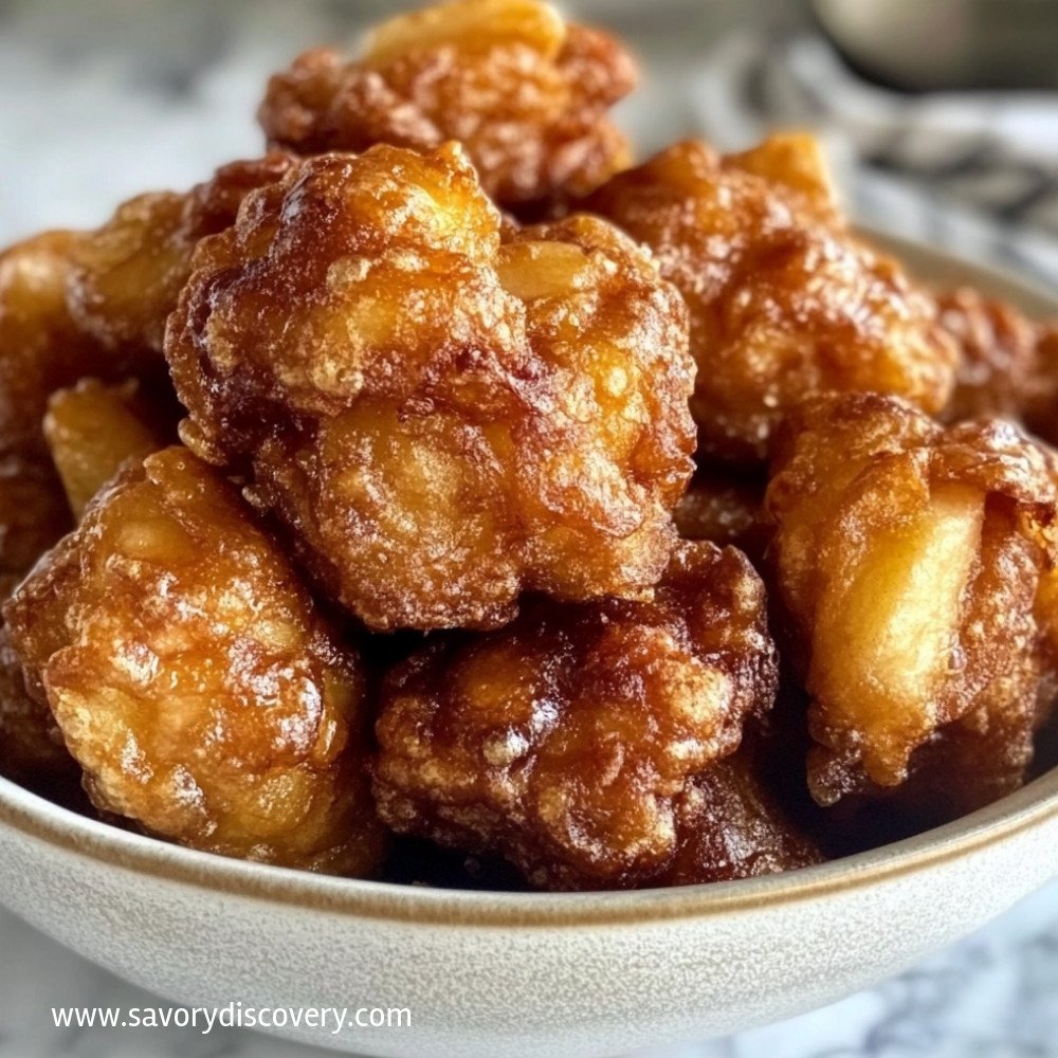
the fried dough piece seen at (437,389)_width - 6.2 centimetres.
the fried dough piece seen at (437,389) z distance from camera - 26.5 centimetres.
